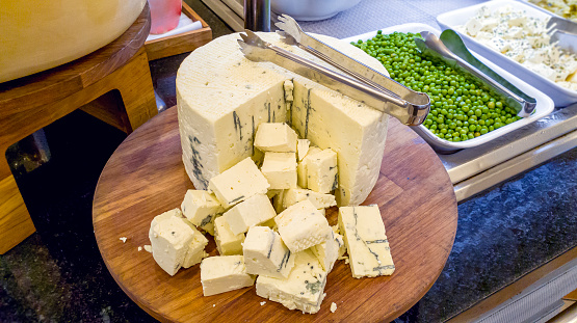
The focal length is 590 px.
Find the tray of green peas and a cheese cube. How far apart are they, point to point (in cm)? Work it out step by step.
Tray of green peas: at (449, 91), depth ≈ 79.9 cm
Cheese cube: at (366, 241), depth ≈ 57.5 cm
Offset across the image ≈ 22.4 cm
Depth offset = 79.9 − 57.5 = 22.4 cm
Distance = √(offset across the image² + depth offset²) = √(22.4² + 22.4²) = 31.7 cm
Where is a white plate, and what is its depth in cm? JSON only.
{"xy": [487, 137], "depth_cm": 72.4}
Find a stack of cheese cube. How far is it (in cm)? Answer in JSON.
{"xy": [272, 225], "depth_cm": 58.6}
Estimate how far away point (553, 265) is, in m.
0.668
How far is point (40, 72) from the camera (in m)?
0.538
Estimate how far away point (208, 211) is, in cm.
57.2
